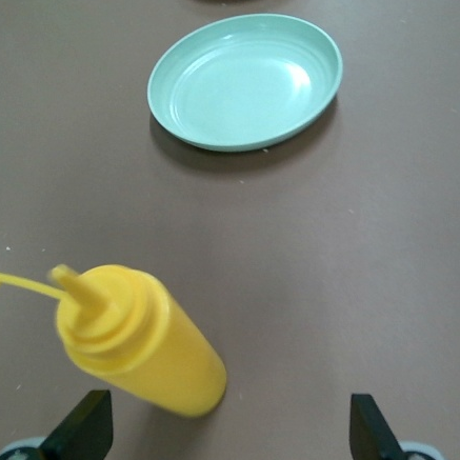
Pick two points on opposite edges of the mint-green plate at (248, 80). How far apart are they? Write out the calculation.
Actual span ≈ 19.6 cm
Edge pixels: (153, 113), (339, 51)
Span in pixels = √((339 − 153)² + (113 − 51)²) = 196 px
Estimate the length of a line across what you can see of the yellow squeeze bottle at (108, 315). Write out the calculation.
Actual span ≈ 4.6 cm
Edge pixels: (73, 362), (143, 272)
Span in pixels = √((143 − 73)² + (362 − 272)²) = 114 px
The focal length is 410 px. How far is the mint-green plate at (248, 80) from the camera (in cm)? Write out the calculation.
Distance = focal length × actual span ÷ span in pixels = 410 × 19.6 ÷ 196 = 41.0 cm
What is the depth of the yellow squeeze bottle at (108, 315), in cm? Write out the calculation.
Distance = focal length × actual span ÷ span in pixels = 410 × 4.6 ÷ 114 = 16.5 cm
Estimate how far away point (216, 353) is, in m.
0.302
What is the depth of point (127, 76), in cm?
47.8
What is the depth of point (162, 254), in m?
0.351
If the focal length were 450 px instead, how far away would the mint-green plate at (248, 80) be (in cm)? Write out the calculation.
Distance = focal length × actual span ÷ span in pixels = 450 × 19.6 ÷ 196 = 45.0 cm
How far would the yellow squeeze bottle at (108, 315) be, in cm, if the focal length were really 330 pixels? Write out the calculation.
Distance = focal length × actual span ÷ span in pixels = 330 × 4.6 ÷ 114 = 13.3 cm
